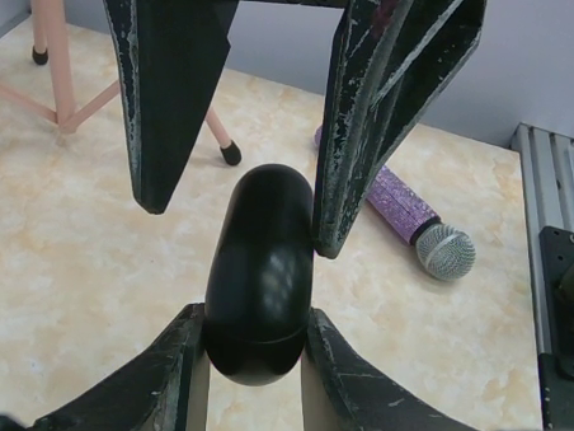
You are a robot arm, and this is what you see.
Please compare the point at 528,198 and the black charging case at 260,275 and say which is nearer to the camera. The black charging case at 260,275
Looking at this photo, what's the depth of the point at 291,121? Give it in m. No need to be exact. 0.71 m
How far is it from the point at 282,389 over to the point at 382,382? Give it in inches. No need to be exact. 14 in
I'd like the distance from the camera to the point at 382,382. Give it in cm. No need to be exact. 9 cm
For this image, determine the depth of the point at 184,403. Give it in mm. 88 mm
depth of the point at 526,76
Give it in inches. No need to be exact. 30 in
